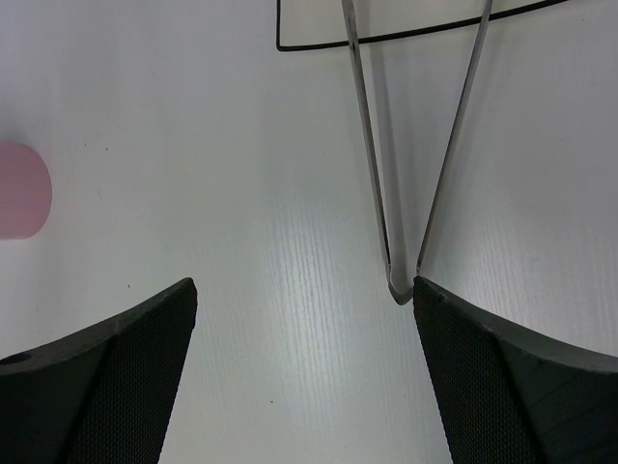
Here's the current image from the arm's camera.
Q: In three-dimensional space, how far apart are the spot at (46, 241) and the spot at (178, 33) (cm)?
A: I'd say 25.9 cm.
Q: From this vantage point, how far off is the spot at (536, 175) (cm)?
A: Around 25.2 cm.
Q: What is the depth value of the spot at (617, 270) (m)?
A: I'd say 0.240 m.
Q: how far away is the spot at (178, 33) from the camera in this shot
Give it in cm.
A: I'd say 33.6 cm.
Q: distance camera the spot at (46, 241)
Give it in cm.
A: The camera is 40.4 cm from the spot at (46, 241).
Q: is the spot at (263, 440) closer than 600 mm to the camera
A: Yep.
